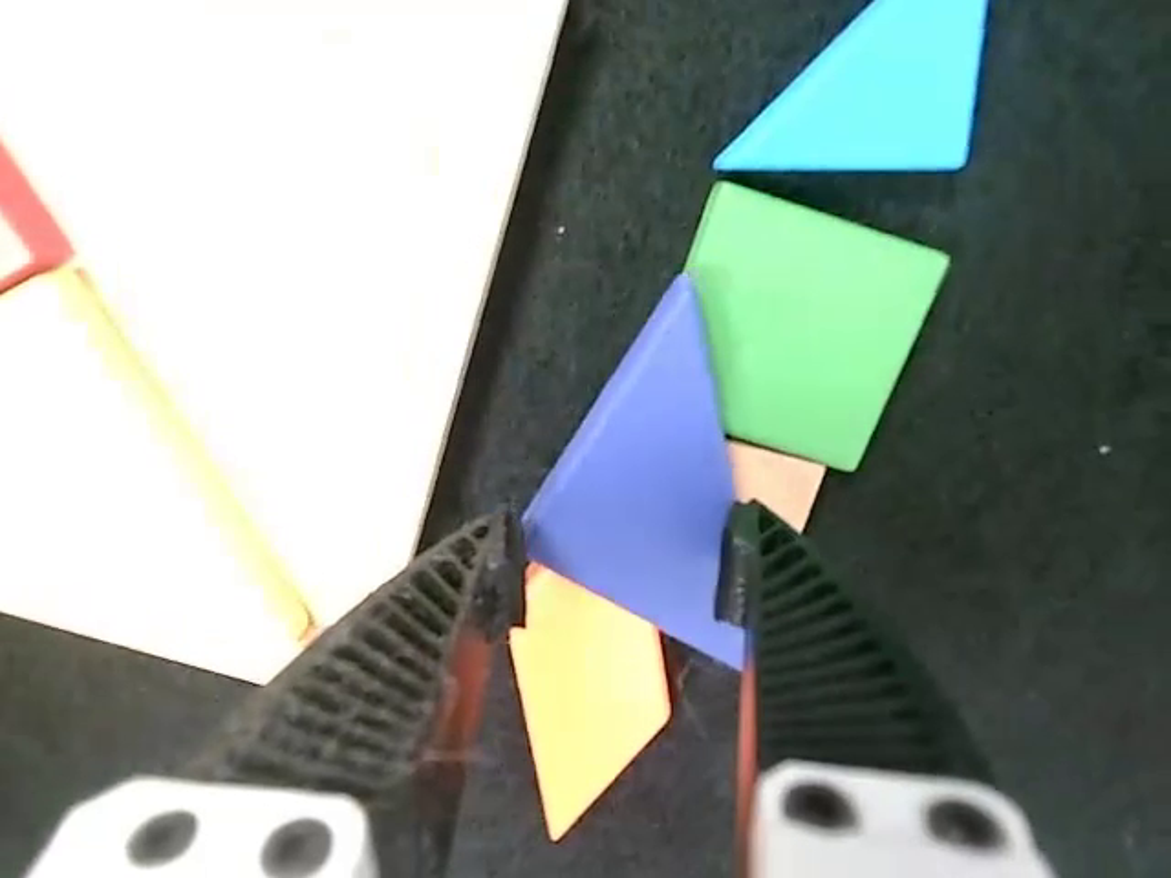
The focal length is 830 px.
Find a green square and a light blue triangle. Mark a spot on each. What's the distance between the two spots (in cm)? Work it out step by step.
Green square: pixel (815, 321), depth ≈ 12.7 cm
Light blue triangle: pixel (879, 94), depth ≈ 11.5 cm
Gap in the image plane ≈ 3.0 cm
Depth gap = 12.7 − 11.5 = 1.2 cm
Straight-line distance = √(gap in the image plane² + depth gap²) = √(3.0² + 1.2²) = 3.2 cm
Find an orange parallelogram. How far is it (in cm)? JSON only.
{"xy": [586, 686], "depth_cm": 14.0}
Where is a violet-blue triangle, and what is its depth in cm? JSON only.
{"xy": [632, 476], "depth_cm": 12.6}
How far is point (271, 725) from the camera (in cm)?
9.0
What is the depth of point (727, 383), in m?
0.13
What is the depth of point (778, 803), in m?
0.08
